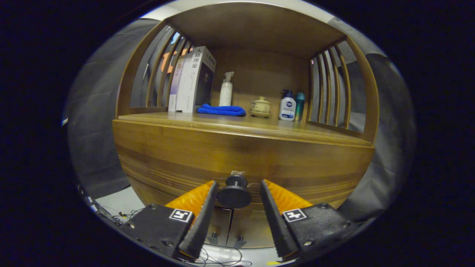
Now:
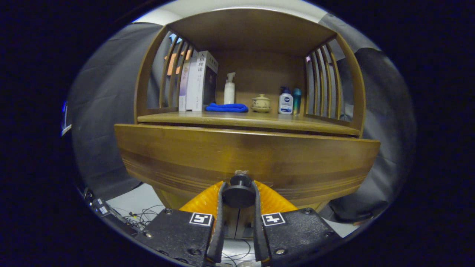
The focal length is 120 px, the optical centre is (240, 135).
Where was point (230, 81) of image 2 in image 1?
[227, 80]
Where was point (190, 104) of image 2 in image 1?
[180, 104]
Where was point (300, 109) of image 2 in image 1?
[303, 115]
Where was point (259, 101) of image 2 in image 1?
[259, 104]
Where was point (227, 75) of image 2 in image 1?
[225, 74]
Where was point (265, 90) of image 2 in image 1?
[265, 93]
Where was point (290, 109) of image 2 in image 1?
[292, 115]
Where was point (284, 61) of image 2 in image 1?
[288, 62]
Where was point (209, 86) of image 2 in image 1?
[203, 86]
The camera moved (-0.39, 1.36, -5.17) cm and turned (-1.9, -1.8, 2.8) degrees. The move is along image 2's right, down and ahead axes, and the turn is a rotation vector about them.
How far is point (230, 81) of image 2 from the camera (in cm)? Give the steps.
In image 1: (227, 80)
Lens distortion: too large to triangulate
Depth by eye: about 45.7 cm
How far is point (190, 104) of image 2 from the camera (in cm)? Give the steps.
In image 1: (180, 104)
Lens distortion: too large to triangulate
Depth by eye: about 37.7 cm
